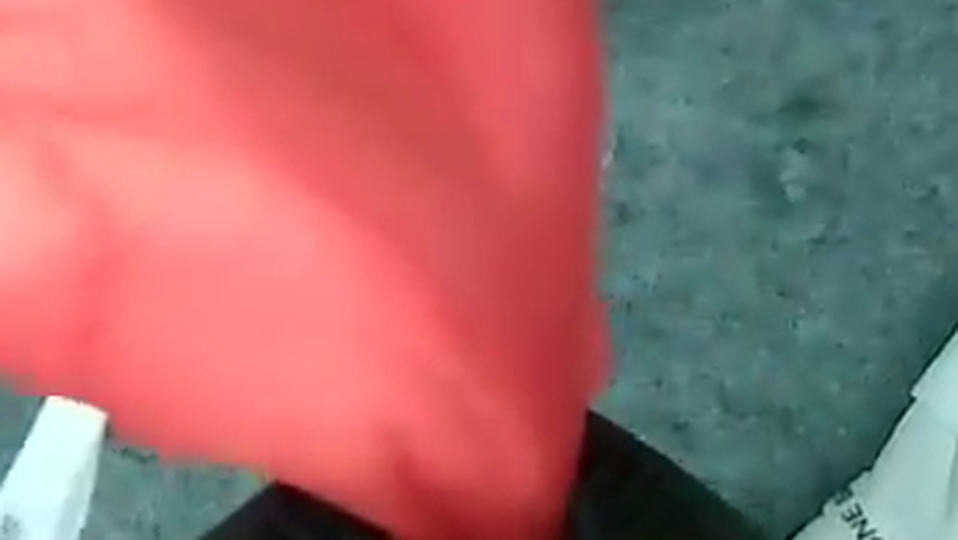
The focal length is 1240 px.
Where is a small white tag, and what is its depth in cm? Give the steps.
Pixel: (34, 522)
Edge pixels: (8, 473), (90, 500)
Span in pixels = sqrt((90 - 8)^2 + (500 - 473)^2) = 86 px
Actual span ≈ 1.4 cm
Distance = focal length * actual span / span in pixels = 1240 * 1.4 / 86 = 20.2 cm
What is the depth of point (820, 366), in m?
0.222
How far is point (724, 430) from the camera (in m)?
0.223
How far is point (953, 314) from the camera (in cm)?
22.2
